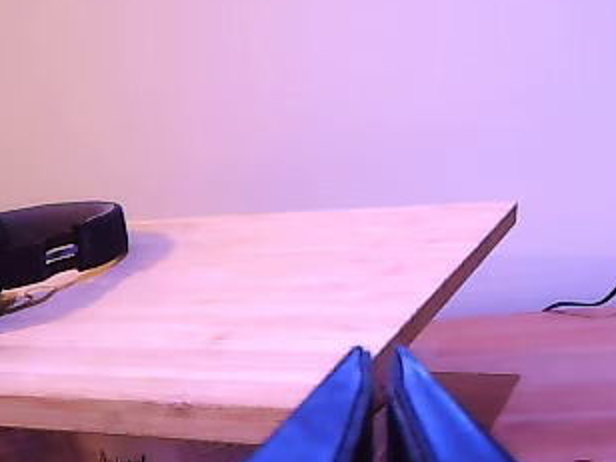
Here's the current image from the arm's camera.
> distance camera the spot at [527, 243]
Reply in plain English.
The z-distance from the camera to the spot at [527, 243] is 773 millimeters.
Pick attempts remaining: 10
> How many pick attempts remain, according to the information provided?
There are 10 pick attempts remaining.
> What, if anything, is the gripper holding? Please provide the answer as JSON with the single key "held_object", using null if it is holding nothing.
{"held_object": null}
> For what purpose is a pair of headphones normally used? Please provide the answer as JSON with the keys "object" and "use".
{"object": "headphones", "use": "listening to audio"}
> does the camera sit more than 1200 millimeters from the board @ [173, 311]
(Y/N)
N.
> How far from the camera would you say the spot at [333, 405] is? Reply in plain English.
From where the picture was taken, the spot at [333, 405] is about 111 millimeters away.
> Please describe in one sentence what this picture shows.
The picture shows a light wooden surface raised above another wooden surface, with a black, curved, band-like object at the left, a plain wall behind, and two blue gripper fingers in the foreground.
